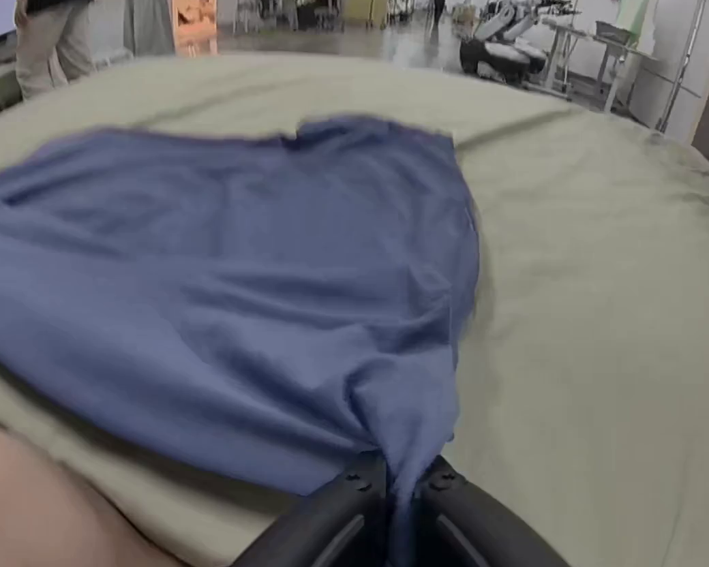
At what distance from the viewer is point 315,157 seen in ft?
1.150

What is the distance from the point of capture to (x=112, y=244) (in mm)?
230

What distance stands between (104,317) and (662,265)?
0.456 meters

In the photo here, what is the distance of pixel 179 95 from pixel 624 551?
2.811ft

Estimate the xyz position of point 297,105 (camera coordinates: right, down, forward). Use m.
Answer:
(-0.095, -0.283, 0.578)

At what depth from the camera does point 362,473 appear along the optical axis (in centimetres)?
9.5

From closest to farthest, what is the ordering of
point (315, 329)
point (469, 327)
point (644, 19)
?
point (315, 329)
point (469, 327)
point (644, 19)

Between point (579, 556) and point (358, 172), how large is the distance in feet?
1.038

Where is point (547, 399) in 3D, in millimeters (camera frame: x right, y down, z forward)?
(108, 66, 194)

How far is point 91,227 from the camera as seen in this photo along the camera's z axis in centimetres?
26.2

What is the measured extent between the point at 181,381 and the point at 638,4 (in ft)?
13.809

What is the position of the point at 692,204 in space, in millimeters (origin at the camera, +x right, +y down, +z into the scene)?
(519, -130, 439)

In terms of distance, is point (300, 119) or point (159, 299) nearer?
point (159, 299)

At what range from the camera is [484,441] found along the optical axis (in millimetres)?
175

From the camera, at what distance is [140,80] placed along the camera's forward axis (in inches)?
32.17

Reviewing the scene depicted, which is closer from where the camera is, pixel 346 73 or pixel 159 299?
pixel 159 299

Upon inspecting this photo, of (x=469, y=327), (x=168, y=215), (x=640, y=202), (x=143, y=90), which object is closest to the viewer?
(x=469, y=327)

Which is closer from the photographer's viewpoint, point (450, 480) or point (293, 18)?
point (450, 480)

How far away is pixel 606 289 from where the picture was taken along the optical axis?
0.887ft

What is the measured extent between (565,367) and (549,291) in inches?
2.87

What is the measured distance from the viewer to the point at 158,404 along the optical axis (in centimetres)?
14.8

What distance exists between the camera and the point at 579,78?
4191 millimetres

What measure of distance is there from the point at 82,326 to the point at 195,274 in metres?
0.069
